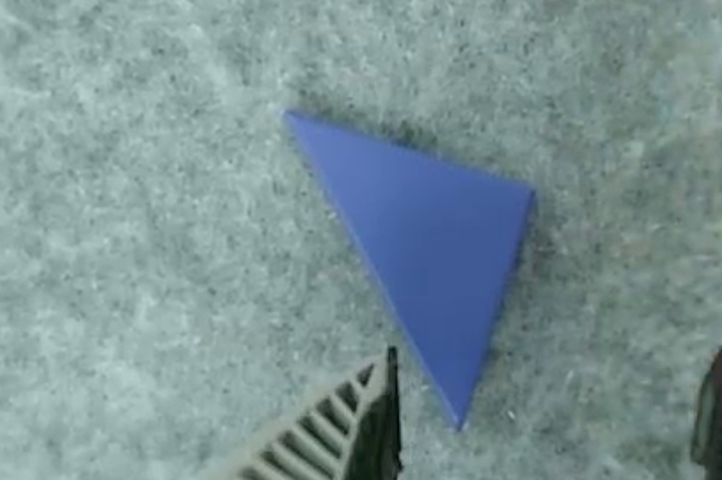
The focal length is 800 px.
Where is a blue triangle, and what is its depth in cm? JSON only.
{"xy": [423, 224], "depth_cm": 14.6}
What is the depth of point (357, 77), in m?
0.155
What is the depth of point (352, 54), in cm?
15.5
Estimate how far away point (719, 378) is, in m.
0.119
